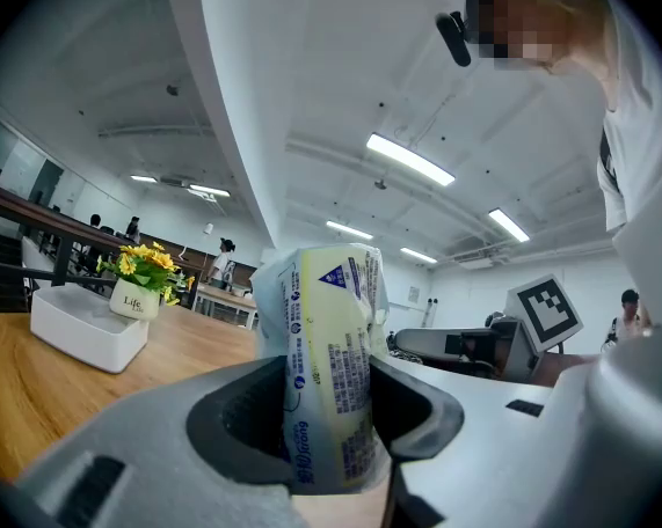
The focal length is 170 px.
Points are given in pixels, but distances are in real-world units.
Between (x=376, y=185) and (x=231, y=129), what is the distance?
207.9 cm

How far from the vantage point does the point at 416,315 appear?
5949mm

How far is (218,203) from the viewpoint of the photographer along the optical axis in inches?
175.76

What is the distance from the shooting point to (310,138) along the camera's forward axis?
2.78 m

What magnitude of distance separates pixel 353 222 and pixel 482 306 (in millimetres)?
4501

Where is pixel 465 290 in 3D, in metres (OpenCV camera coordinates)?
(4.333, 0.795, 4.864)

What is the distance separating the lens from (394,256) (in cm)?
592.6

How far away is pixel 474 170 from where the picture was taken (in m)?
2.45

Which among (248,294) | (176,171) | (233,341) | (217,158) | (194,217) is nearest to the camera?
(233,341)

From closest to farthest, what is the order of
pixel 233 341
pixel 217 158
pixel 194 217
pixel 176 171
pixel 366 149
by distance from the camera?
pixel 233 341 → pixel 366 149 → pixel 217 158 → pixel 176 171 → pixel 194 217

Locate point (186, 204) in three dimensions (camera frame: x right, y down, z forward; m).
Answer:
(-4.590, -1.970, 4.486)

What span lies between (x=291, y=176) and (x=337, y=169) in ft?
3.75

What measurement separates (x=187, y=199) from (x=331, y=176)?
4.68 m

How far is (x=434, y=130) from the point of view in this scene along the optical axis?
208.5cm

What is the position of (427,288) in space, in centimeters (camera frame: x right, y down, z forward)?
(365.4, 91.8, 617.8)

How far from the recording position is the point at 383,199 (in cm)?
391.9

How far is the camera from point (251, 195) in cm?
226.7

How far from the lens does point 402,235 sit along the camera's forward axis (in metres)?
5.09

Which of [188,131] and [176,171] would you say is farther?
[176,171]

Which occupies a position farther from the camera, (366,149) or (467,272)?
(467,272)

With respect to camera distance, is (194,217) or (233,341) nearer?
(233,341)

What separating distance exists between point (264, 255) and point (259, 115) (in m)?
4.03

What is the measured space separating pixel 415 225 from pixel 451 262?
78.19 inches
